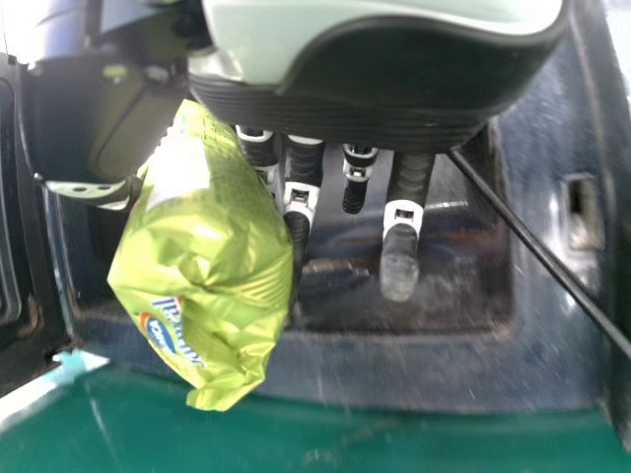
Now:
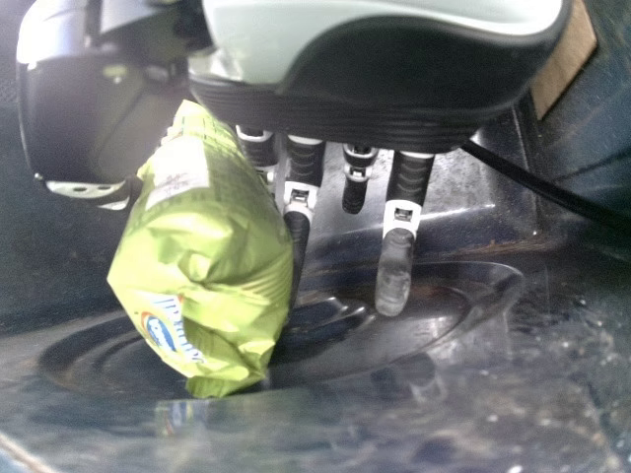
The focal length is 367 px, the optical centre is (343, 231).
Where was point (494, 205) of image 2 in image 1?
[467, 204]
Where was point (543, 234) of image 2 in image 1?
[497, 226]
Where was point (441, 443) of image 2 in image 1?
[377, 315]
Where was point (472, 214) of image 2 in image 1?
[453, 206]
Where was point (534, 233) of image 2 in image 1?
[493, 224]
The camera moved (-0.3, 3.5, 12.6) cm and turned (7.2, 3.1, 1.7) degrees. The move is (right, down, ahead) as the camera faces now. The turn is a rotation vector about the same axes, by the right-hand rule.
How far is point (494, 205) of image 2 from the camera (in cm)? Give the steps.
Same point in image 1: (467, 204)
Lens distortion: too large to triangulate
Depth ~ 28.6 cm
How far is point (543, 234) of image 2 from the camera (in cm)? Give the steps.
Same point in image 1: (497, 226)
Lens distortion: too large to triangulate
Depth ~ 24.1 cm
